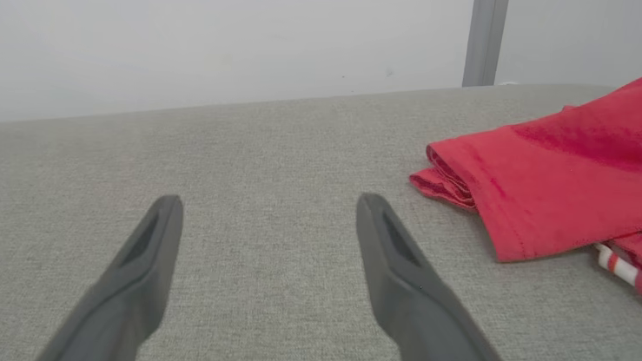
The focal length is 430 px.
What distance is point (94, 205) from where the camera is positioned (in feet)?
0.999

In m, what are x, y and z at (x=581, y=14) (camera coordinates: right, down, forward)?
(0.407, -0.261, 0.697)

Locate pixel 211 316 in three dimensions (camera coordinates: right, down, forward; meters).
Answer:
(-0.058, 0.072, 0.228)

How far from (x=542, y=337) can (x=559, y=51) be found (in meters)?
0.649

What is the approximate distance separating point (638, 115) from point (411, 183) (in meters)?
0.140

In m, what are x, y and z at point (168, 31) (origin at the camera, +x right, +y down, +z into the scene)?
(-0.217, -0.211, 0.570)

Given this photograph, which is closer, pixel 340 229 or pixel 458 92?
pixel 340 229

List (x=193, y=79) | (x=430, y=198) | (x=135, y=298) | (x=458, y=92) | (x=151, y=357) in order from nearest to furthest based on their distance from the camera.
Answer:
(x=135, y=298) < (x=151, y=357) < (x=430, y=198) < (x=458, y=92) < (x=193, y=79)

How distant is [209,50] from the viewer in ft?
1.951

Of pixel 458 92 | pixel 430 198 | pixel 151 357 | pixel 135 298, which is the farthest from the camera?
pixel 458 92

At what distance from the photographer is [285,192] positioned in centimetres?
30.6

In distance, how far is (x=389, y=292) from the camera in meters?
0.089

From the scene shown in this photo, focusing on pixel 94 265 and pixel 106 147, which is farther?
pixel 106 147

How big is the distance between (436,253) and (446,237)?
1.5 centimetres

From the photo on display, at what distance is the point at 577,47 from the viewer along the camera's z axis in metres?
0.728

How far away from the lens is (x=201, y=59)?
1.971ft

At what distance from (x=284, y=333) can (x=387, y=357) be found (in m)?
0.049

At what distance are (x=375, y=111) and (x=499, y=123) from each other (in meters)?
0.104

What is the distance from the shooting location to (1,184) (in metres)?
0.339

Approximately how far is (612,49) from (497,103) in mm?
465

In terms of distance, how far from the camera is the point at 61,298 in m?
0.238

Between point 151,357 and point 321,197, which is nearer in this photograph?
point 151,357

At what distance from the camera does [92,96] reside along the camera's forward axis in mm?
612
